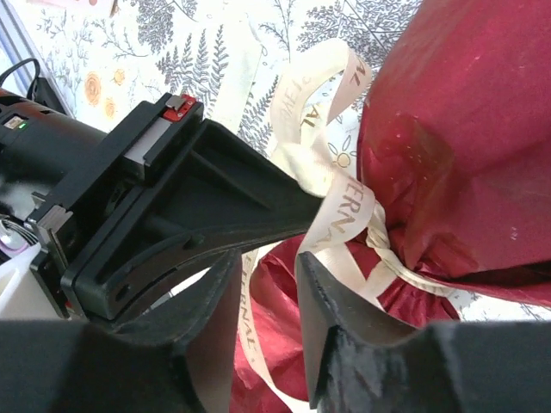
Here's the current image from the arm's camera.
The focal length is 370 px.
<question>Please check if the fingers are aligned to the cream strap within 0.77 inches. Write 1 for yes and 0 for no.</question>
<answer>0</answer>
